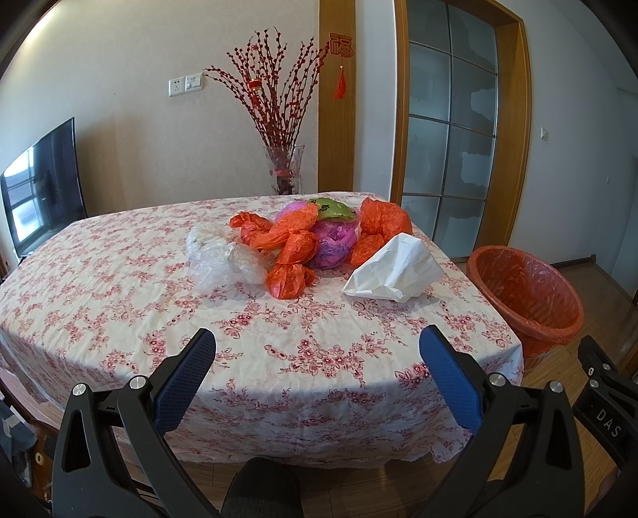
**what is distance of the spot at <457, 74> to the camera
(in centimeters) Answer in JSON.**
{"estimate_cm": 106.8}

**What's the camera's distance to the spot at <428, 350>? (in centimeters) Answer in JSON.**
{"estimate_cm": 10.0}

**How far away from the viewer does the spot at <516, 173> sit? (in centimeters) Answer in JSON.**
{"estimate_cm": 118.2}

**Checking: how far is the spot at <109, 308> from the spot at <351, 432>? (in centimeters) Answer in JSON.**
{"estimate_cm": 36.8}

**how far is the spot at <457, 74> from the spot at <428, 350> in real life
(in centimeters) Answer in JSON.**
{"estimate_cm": 179.7}

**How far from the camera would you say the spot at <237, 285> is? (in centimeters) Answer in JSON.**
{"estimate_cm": 31.5}

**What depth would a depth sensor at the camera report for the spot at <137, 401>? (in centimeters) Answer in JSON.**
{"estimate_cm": 5.1}

